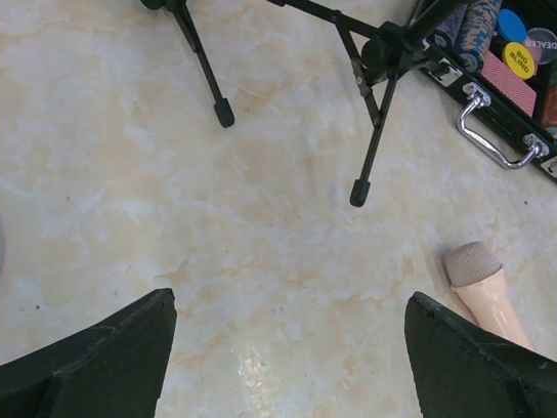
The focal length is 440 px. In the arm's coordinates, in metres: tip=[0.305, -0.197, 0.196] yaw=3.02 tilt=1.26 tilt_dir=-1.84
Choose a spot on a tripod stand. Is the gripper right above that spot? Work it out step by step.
Tripod stand: at (391, 56)
Spot straight below the gripper: (174, 356)
Offset right in the image ≈ 0.112 m
Offset up in the image ≈ 0.205 m
Image right, in the arm's axes = (cos(yaw), sin(yaw)) = (cos(3.02), sin(3.02)) = (-0.993, 0.121)
Image up, in the arm's axes = (-sin(yaw), cos(yaw)) = (-0.121, -0.993)
Move = offset right × image right + offset up × image up = 0.112 × (-0.993, 0.121) + 0.205 × (-0.121, -0.993) = (-0.136, -0.190) m
Target = tip + move = (0.305, -0.197) + (-0.136, -0.190) = (0.169, -0.387) m
Distance to move = √((-0.136)² + (-0.190)²) = 0.234 m
Lined up (within 0.02 m)? 0.234 ≥ 0.02, so no
